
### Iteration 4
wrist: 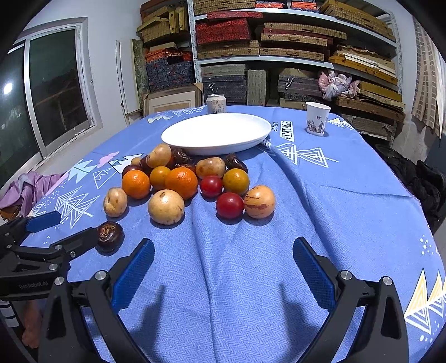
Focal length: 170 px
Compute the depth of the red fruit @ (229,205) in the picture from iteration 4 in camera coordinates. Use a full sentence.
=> In camera coordinates, the red fruit @ (229,205) in the picture from iteration 4 has a depth of 19 cm.

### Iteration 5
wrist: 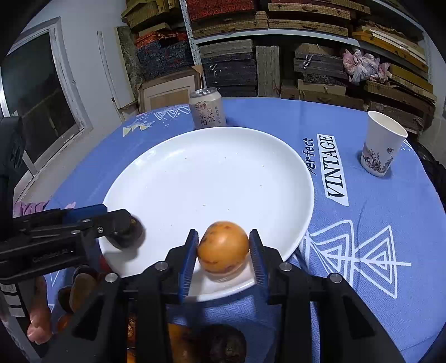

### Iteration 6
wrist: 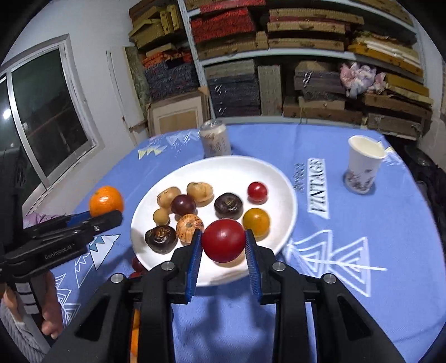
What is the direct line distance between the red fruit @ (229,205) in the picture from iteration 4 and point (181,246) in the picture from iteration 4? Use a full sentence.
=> A string stretched from the red fruit @ (229,205) in the picture from iteration 4 to point (181,246) in the picture from iteration 4 would measure 7 cm.
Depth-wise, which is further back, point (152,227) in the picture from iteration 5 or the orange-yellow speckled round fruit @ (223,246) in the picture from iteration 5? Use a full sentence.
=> Of the two, point (152,227) in the picture from iteration 5 and the orange-yellow speckled round fruit @ (223,246) in the picture from iteration 5, the farther is point (152,227) in the picture from iteration 5.

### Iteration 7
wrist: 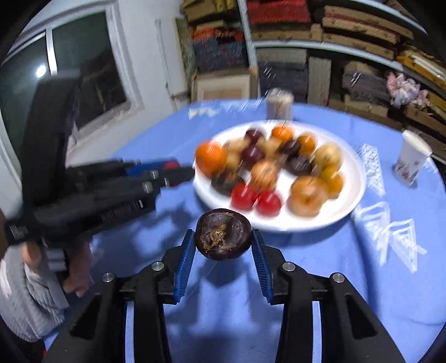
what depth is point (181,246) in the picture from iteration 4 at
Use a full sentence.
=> As far as I can tell, point (181,246) in the picture from iteration 4 is 18 cm from the camera.
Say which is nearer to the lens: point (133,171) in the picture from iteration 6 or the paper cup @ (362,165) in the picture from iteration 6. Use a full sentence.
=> Between point (133,171) in the picture from iteration 6 and the paper cup @ (362,165) in the picture from iteration 6, the one closer to the camera is the paper cup @ (362,165) in the picture from iteration 6.
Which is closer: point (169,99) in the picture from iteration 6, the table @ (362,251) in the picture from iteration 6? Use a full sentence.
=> In the depth comparison of point (169,99) in the picture from iteration 6 and the table @ (362,251) in the picture from iteration 6, the closer one is the table @ (362,251) in the picture from iteration 6.
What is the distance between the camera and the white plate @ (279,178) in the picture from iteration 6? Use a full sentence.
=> The depth at the white plate @ (279,178) in the picture from iteration 6 is 26 cm.
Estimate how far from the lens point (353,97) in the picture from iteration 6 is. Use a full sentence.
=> The image puts point (353,97) in the picture from iteration 6 at a depth of 75 cm.
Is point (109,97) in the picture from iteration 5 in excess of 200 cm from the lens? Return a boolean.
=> false
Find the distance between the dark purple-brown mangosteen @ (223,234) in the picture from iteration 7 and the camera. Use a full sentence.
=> In camera coordinates, the dark purple-brown mangosteen @ (223,234) in the picture from iteration 7 has a depth of 11 cm.
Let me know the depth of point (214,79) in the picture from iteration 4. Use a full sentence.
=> From where the picture was taken, point (214,79) in the picture from iteration 4 is about 129 cm away.
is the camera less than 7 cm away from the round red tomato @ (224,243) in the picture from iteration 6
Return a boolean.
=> false
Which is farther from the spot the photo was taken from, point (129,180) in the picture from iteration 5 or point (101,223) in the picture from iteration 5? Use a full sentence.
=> Of point (129,180) in the picture from iteration 5 and point (101,223) in the picture from iteration 5, the camera is farther from point (129,180) in the picture from iteration 5.
